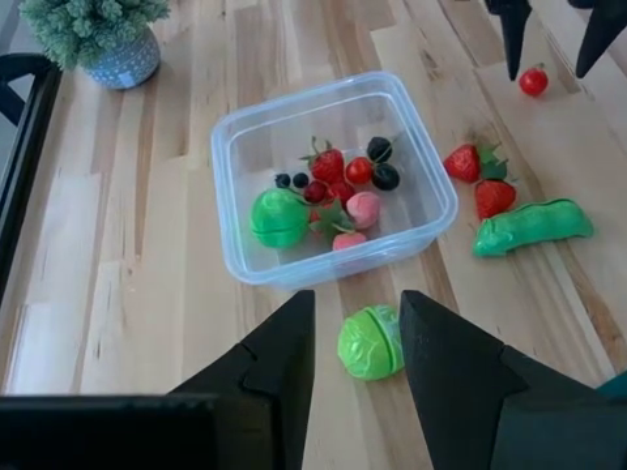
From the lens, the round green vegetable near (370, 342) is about 28.7 cm away.
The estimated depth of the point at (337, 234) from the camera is 36.8 cm.
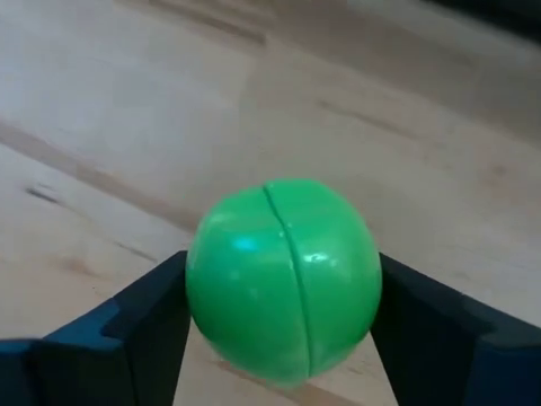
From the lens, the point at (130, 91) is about 12.1 cm away.
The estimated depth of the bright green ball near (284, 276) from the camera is 7.6 cm.
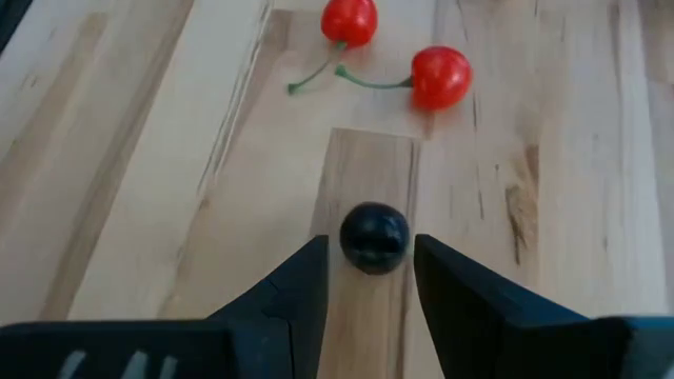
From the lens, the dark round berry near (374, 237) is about 11.7 cm away.
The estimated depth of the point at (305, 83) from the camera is 15.9 cm.
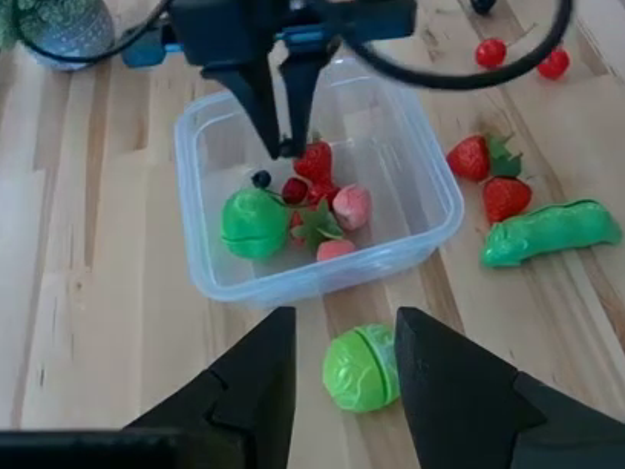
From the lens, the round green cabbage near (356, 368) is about 29.0 cm away.
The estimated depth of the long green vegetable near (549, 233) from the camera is 32.3 cm.
